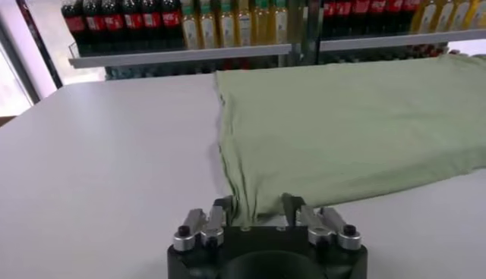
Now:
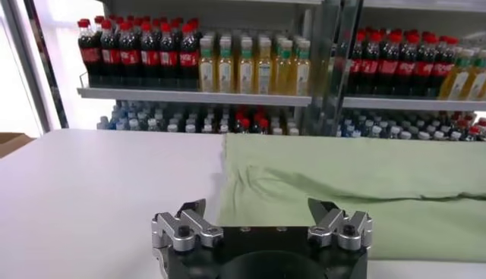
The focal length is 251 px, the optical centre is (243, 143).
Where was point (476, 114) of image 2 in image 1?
[448, 47]
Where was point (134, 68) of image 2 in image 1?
[120, 33]
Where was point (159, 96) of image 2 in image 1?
[149, 58]
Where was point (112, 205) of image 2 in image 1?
[134, 123]
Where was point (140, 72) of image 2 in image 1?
[127, 36]
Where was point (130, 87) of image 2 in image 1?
[119, 53]
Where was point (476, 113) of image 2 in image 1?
[449, 45]
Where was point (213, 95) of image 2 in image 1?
[199, 52]
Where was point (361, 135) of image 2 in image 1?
hidden
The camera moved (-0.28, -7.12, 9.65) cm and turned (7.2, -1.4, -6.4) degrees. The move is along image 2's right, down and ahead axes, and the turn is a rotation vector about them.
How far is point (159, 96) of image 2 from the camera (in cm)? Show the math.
In image 1: (149, 58)
Lens distortion: small
Without the rotation = (149, 58) rotated by (-7.2, 1.4, 6.4) degrees = (167, 83)
Parallax in y = 83 - 96 = -13 px
Pixels from centre = 83 - 143 = -60 px
Depth = (focal length * move down - pixels from centre * move ahead) / parallax = (251 * (-7.12) - (-60) * 9.65) / (-13) = (-1787.12 - (-579)) / (-13) = -1208.12 / (-13) = 92.9 cm
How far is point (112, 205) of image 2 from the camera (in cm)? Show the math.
In image 1: (134, 123)
Lens distortion: small
Without the rotation = (134, 123) rotated by (-7.2, 1.4, 6.4) degrees = (143, 143)
Parallax in y = 143 - 205 = -62 px
Pixels from centre = 143 - 143 = 0 px
Depth = (focal length * move down - pixels from centre * move ahead) / parallax = (251 * (-7.12) - 0 * 9.65) / (-62) = (-1787.12 - 0) / (-62) = -1787.12 / (-62) = 28.8 cm
